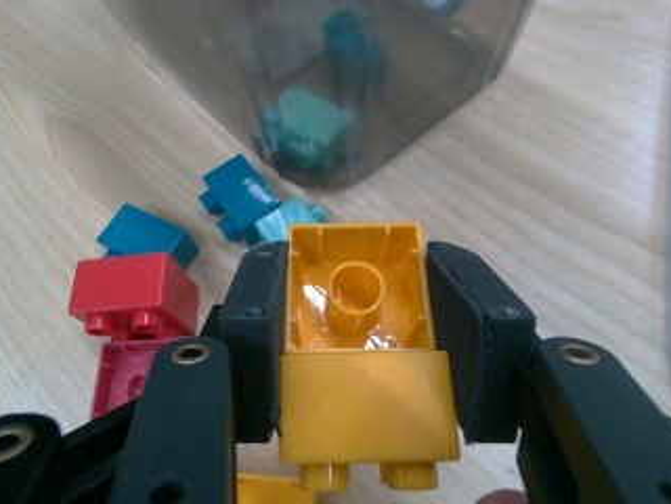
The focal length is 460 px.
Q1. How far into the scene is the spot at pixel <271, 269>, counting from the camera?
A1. The depth is 8.5 centimeters.

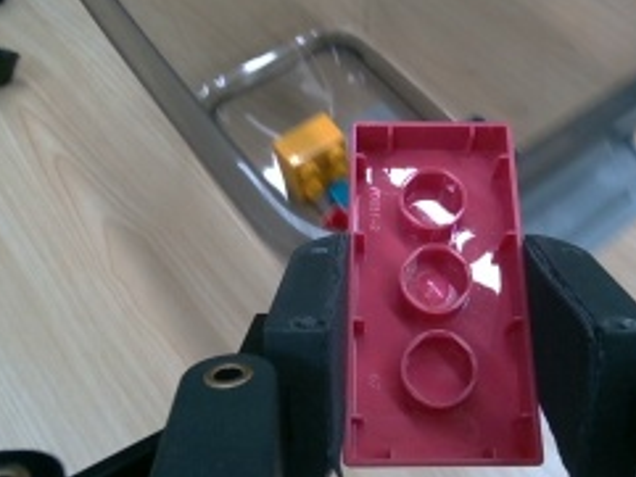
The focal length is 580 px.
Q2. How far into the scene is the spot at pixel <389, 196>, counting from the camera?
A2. The depth is 10.2 centimeters.

